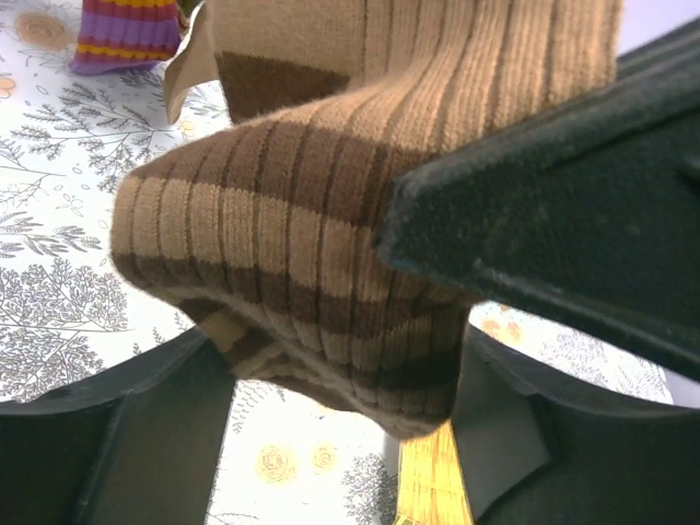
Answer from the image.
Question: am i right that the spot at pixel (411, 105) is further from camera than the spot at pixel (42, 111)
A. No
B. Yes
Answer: A

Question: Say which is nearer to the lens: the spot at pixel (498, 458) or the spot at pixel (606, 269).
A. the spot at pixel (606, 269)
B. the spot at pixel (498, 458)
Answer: A

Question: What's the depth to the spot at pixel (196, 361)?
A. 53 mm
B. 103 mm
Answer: B

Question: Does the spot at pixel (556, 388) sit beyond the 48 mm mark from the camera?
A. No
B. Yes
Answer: B

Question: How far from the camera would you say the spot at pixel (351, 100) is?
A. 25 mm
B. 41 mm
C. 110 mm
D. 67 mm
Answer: D

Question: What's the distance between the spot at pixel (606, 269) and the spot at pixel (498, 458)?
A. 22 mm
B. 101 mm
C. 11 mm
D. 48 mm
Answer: D

